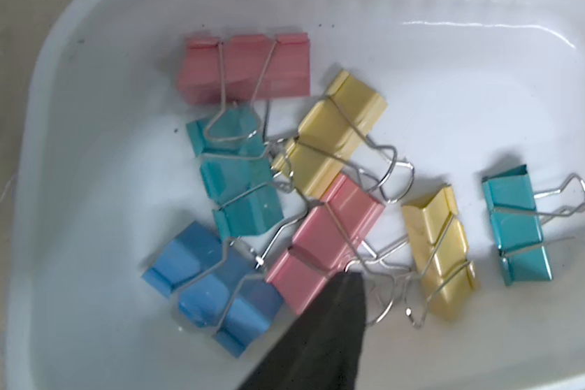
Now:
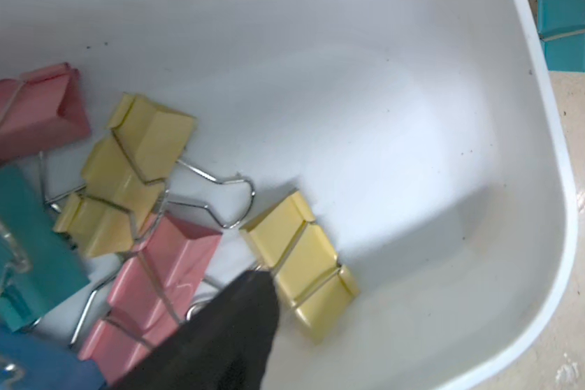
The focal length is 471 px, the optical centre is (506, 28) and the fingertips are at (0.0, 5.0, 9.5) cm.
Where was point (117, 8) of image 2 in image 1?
[360, 1]
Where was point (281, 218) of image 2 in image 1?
[438, 205]
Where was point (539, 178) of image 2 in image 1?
out of view
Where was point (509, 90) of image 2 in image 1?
out of view
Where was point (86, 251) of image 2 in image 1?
[300, 190]
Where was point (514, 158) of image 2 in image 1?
out of view
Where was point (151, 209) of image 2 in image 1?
[340, 169]
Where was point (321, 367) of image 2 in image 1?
[443, 343]
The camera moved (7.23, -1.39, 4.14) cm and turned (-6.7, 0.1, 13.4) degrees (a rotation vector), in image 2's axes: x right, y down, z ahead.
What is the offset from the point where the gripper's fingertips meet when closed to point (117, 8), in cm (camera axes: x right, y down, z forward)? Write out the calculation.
Match in image 1: (360, 1)
Lens distortion: small
Without the rotation = (360, 1) rotated by (6.7, -0.1, -13.4) degrees = (349, -19)
Disparity in x = 349 - 117 = 232 px
Pixels from centre = 349 - 506 = -157 px
Depth = (focal length · move right - pixels from centre · move ahead) / disparity = (471 · 7.23 - (-157) · 4.14) / 232 = (3405.33 - (-649.98)) / 232 = 4055.31 / 232 = 17.5 cm
Right of the camera = (x - centre x) · depth / focal length = (117 - 506) · 17.5 / 471 = -14.5 cm
Down from the camera = (y - centre y) · depth / focal length = (8 - 28) · 17.5 / 471 = -0.7 cm
Offset = (right, down, depth) - fingertips = (-14.5, -0.7, 17.5) - (0.0, 5.0, 9.5) = (-14.5, -5.7, 8.0) cm
If I closed now, would that point be between the fingertips? no
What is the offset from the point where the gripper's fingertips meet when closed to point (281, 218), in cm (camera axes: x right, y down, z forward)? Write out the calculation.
Match in image 1: (438, 205)
Lens distortion: small
Without the rotation = (438, 205) rotated by (6.7, -0.1, -13.4) degrees = (475, 155)
Disparity in x = 475 - 281 = 194 px
Pixels from centre = 475 - 506 = -31 px
Depth = (focal length · move right - pixels from centre · move ahead) / disparity = (471 · 7.23 - (-31) · 4.14) / 194 = (3405.33 - (-128.34)) / 194 = 3533.67 / 194 = 18.2 cm
Right of the camera ≈ -8.7 cm
Down from the camera ≈ 6.9 cm
Offset = (right, down, depth) - fingertips = (-8.7, 6.9, 18.2) - (0.0, 5.0, 9.5) = (-8.7, 1.9, 8.7) cm
If I closed now, would that point be between the fingertips? no
